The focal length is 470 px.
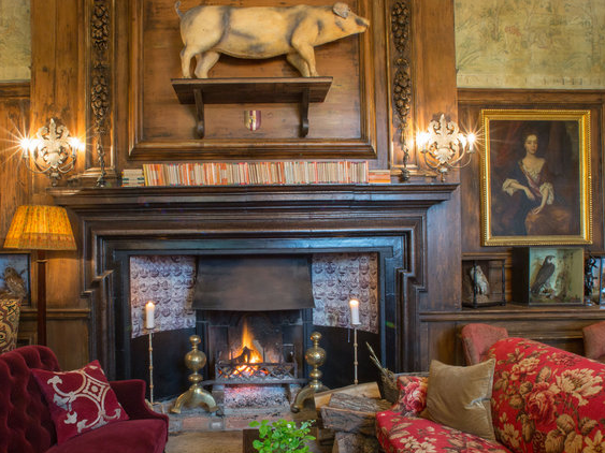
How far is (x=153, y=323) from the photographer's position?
3.58 meters

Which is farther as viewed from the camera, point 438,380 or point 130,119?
point 130,119

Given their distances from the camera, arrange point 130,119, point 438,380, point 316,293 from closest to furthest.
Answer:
point 438,380 < point 130,119 < point 316,293

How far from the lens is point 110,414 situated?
8.12ft

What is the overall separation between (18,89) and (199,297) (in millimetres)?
2359

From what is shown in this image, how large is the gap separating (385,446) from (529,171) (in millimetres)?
2850

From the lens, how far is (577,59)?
4.42 metres

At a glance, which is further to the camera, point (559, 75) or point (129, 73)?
point (559, 75)

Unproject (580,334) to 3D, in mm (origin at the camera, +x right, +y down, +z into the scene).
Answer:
(2099, 819, 3921)

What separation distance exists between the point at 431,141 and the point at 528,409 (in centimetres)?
207

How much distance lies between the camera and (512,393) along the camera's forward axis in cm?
245

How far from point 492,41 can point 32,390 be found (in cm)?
442

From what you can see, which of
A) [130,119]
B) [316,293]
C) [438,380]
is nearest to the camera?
[438,380]

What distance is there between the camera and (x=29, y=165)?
335cm

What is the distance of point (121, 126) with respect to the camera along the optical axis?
350cm

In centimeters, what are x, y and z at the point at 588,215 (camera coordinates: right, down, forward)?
(243, -11, 439)

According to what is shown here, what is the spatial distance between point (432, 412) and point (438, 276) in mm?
1322

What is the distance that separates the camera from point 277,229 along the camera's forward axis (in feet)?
11.6

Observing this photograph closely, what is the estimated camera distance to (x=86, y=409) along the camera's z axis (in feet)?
7.81

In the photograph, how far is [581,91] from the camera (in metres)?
4.42

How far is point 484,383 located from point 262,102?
244 cm

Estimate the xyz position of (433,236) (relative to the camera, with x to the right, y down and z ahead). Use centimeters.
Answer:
(98, 7, 376)

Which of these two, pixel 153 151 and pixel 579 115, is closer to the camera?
pixel 153 151
